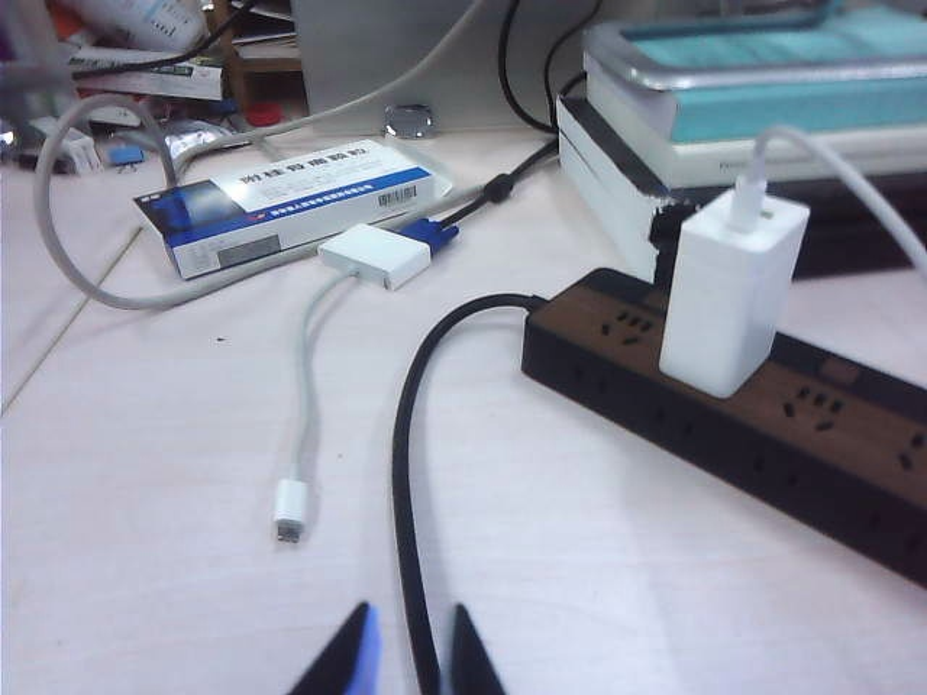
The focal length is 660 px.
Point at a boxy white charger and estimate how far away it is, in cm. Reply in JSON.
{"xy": [732, 296], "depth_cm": 24.3}
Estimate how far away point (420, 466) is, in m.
0.284
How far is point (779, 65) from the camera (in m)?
0.389
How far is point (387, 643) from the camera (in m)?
0.221
